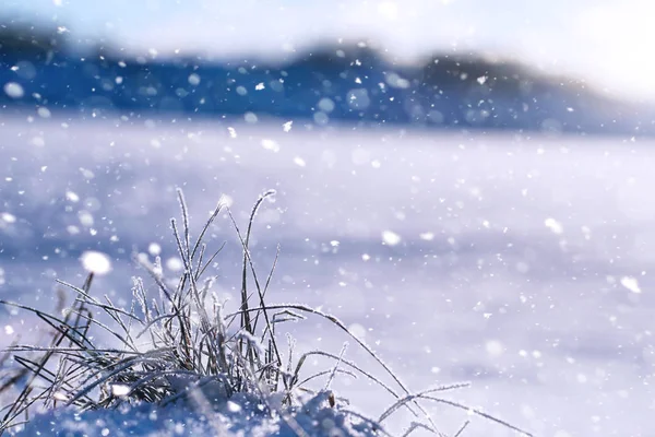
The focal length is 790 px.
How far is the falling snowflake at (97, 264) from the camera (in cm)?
496.1
